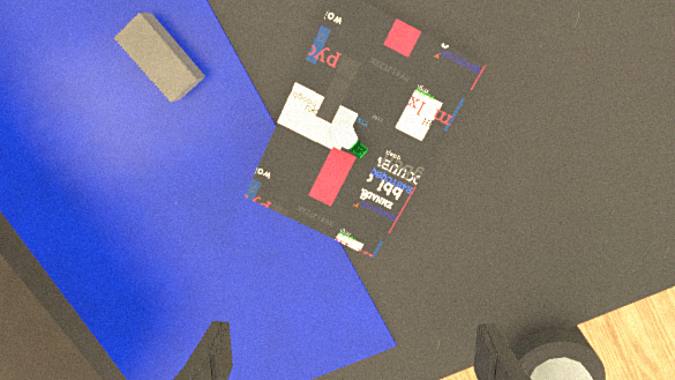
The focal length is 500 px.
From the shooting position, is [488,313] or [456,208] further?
[488,313]

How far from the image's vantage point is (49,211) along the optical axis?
48.0 cm

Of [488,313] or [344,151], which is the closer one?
[344,151]

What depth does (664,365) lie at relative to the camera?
1.286 meters

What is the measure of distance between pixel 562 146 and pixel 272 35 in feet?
0.875

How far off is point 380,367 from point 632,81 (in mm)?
356

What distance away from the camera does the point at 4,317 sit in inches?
29.34

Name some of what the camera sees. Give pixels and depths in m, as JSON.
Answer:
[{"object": "bulb", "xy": [346, 138], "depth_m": 0.395}, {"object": "block", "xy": [159, 56], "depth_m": 0.403}, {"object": "book", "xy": [384, 112], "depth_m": 0.406}]

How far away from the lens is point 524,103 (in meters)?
0.421

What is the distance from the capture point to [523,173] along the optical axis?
0.440 m

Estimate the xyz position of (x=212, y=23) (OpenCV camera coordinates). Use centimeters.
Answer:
(-10.4, -13.9, 41.5)

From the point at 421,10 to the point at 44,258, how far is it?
43.0 centimetres

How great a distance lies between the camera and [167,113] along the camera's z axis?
44.2 cm

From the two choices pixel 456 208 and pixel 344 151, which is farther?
pixel 456 208

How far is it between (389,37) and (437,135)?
8.8 centimetres

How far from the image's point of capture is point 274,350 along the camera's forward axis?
51.3 cm

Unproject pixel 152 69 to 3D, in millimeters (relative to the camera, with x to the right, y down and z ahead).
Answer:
(-151, -98, 406)

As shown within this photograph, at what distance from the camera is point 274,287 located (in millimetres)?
489
